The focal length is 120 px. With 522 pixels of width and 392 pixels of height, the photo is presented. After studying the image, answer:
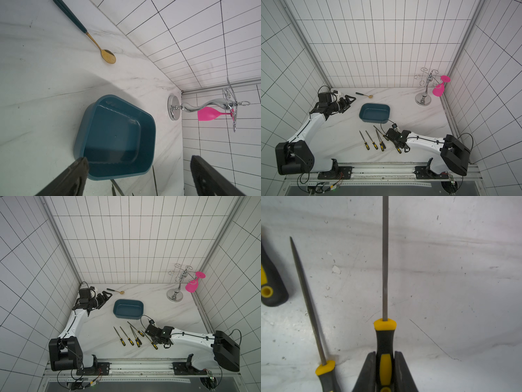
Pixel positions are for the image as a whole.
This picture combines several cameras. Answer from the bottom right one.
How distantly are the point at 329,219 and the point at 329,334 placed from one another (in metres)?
0.10

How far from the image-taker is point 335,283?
0.11 metres

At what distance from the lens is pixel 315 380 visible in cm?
11.6

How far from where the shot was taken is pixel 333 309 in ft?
0.38

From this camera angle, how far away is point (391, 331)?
0.08 metres

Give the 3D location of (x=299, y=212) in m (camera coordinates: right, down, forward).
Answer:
(-0.083, -0.069, 0.101)

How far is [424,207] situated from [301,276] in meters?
0.15

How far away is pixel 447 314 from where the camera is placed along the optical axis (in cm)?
15.5

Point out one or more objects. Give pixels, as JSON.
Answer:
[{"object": "thin grey steel file", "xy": [384, 296]}]

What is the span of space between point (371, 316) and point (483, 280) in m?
0.16

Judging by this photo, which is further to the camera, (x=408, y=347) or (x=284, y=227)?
(x=408, y=347)

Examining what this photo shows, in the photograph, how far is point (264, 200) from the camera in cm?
9.3

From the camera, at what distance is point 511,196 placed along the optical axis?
0.563 ft

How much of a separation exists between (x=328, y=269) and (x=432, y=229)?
12.4cm

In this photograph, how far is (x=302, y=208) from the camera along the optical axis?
101 millimetres

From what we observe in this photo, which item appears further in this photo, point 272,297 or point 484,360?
point 484,360

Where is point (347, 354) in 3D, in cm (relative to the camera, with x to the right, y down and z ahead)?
(-4.7, 6.0, 12.3)

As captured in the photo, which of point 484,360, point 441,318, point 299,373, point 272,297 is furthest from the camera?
point 484,360
